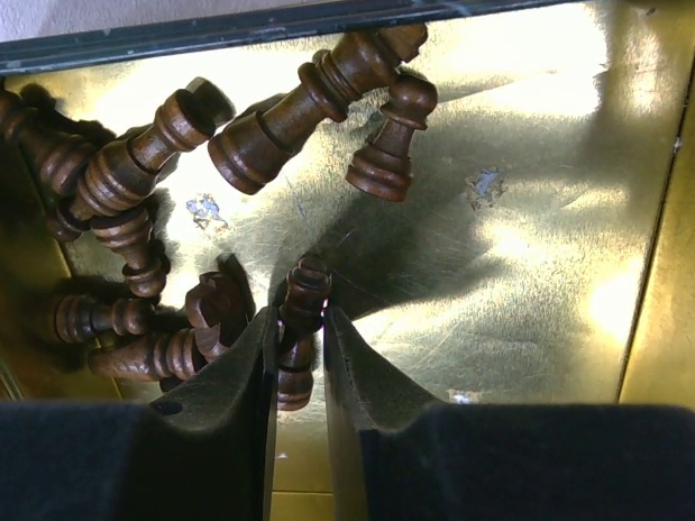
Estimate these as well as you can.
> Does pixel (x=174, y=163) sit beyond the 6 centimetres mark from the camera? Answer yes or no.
yes
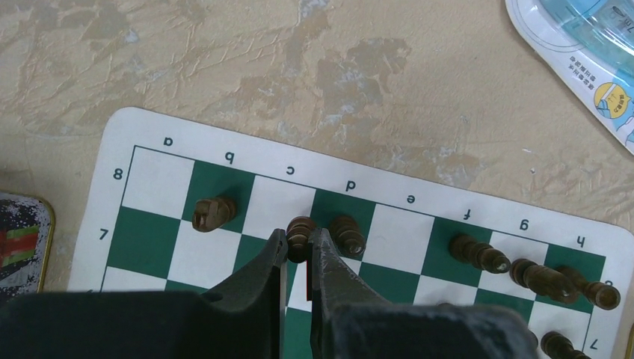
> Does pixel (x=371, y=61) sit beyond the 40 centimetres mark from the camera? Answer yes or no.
no
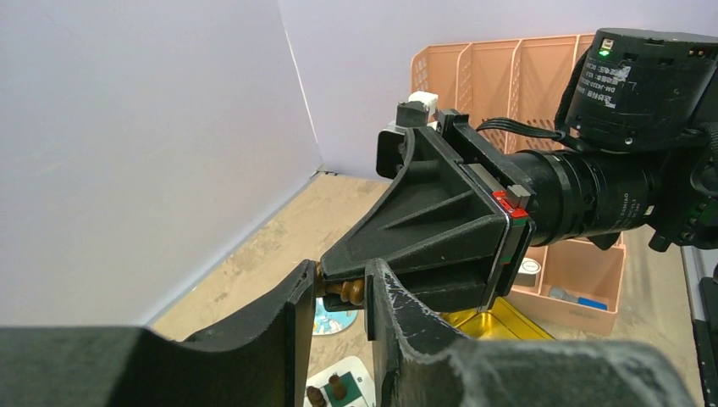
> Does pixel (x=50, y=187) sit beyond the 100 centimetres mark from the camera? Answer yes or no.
no
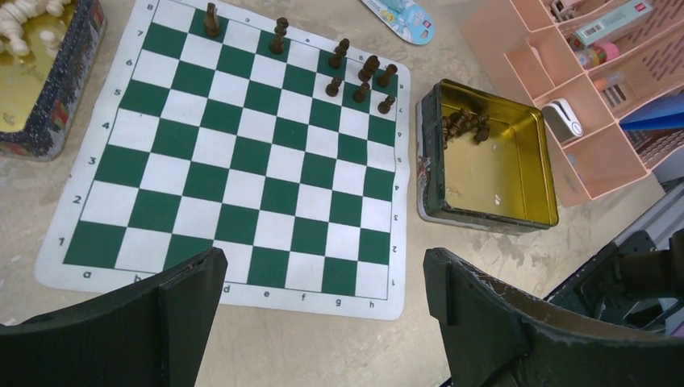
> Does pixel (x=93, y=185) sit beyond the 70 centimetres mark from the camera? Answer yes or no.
no
